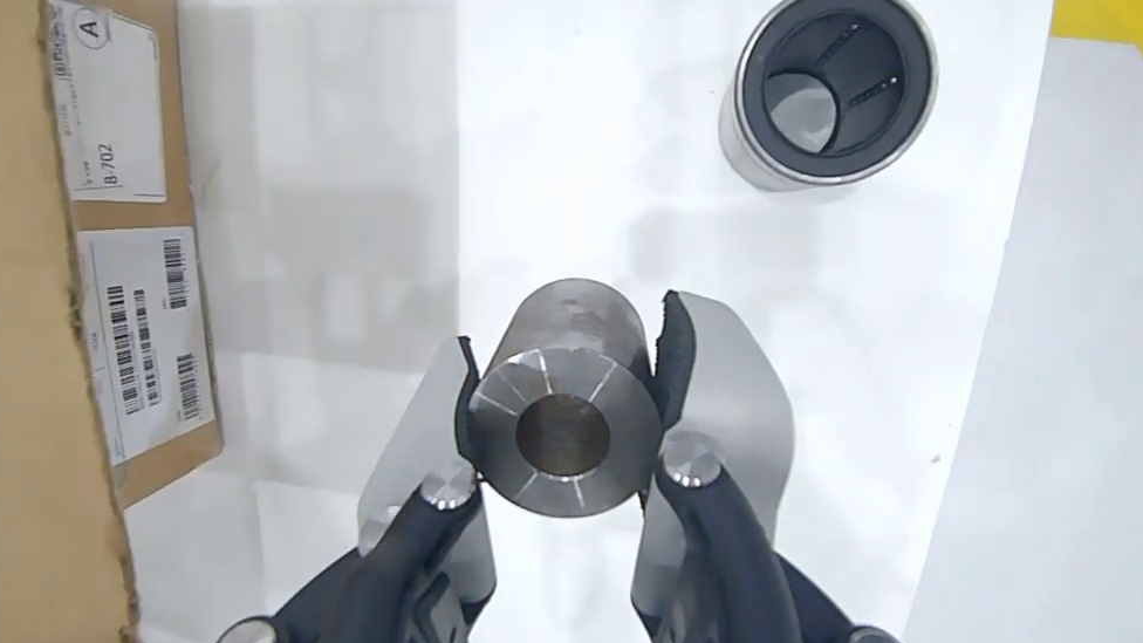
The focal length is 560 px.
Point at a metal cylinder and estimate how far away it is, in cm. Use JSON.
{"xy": [562, 405], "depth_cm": 10.0}
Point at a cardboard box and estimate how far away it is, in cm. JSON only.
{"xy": [32, 371], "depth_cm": 10.8}
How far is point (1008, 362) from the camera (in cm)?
74.5
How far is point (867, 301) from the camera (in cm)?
21.4
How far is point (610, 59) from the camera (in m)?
0.21
